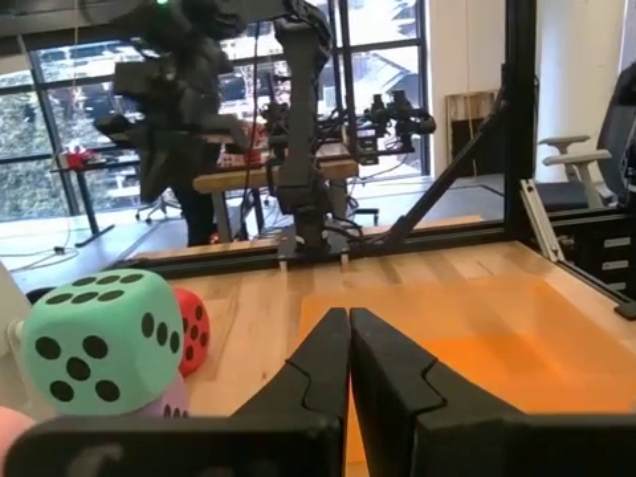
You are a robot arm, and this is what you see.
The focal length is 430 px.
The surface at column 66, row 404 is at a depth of 28.2cm.
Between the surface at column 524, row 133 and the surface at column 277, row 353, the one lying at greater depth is the surface at column 524, row 133.
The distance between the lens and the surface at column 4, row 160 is 433.4cm.
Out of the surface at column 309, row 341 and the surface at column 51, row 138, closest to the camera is the surface at column 309, row 341.
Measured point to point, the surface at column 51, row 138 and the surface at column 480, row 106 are 435.6cm apart.
